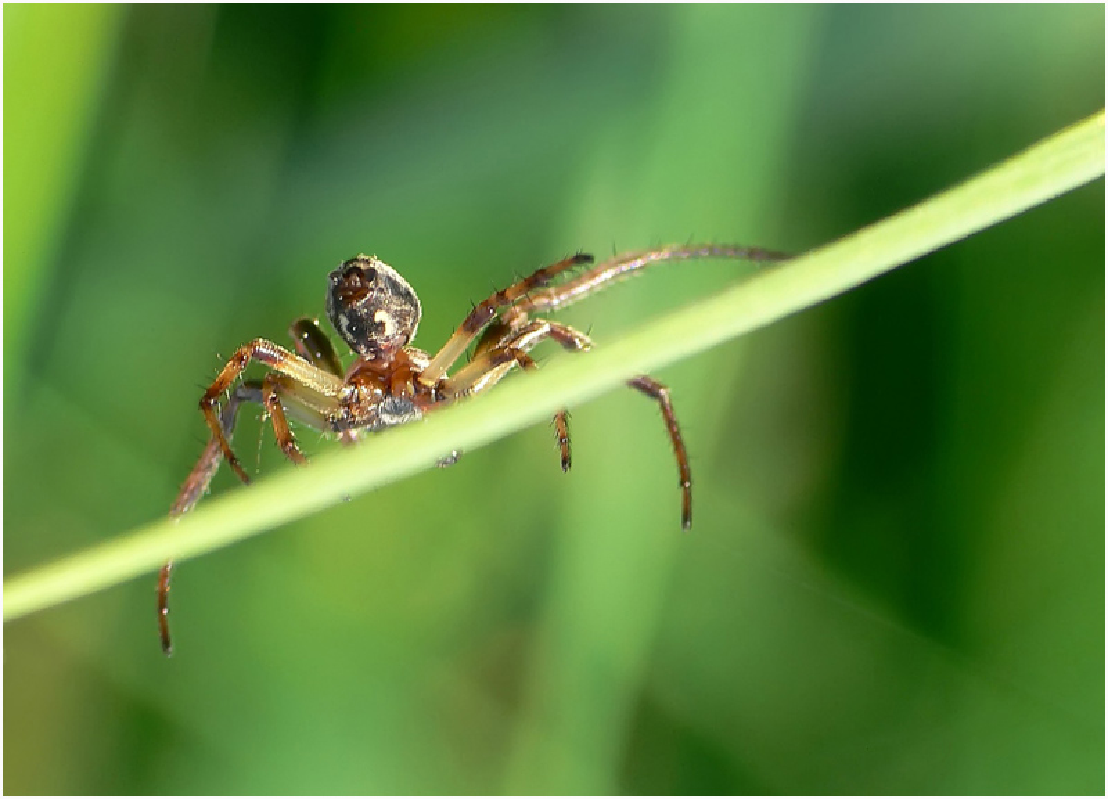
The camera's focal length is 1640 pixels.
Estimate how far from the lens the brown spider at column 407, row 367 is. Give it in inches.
Around 2.0 inches.
